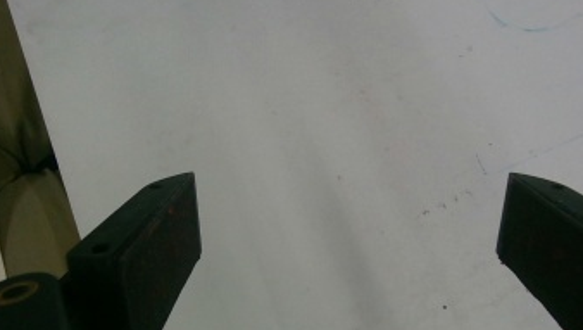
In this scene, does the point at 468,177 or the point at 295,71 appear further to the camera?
the point at 295,71

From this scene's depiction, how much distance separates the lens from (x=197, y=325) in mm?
224

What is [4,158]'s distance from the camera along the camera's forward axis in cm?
37.2

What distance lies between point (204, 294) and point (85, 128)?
13.3 cm

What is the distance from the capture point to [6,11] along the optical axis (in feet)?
1.242

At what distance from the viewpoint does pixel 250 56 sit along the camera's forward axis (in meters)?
0.250

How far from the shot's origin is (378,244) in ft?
0.727

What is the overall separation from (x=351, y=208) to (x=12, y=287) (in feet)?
0.596

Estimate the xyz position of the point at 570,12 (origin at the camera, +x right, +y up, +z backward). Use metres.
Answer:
(0.183, 0.100, -0.235)

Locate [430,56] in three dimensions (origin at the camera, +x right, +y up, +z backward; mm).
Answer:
(90, 71, -239)

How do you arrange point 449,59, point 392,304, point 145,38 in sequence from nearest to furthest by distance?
point 392,304
point 449,59
point 145,38

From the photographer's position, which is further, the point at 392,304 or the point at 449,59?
the point at 449,59

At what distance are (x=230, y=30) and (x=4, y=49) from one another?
0.847 feet

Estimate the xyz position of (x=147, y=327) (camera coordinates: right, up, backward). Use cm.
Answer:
(-2.8, -3.1, -7.4)

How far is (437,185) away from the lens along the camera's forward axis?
224 millimetres

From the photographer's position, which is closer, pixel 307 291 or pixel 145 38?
pixel 307 291

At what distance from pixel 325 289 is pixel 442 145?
0.113 m

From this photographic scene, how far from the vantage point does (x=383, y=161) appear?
230mm

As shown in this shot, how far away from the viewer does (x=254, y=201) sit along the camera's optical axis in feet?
0.765

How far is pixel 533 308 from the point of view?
8.13 inches

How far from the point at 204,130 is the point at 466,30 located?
18.3 centimetres

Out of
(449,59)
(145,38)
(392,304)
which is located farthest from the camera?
(145,38)

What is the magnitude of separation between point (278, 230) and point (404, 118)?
0.345 ft
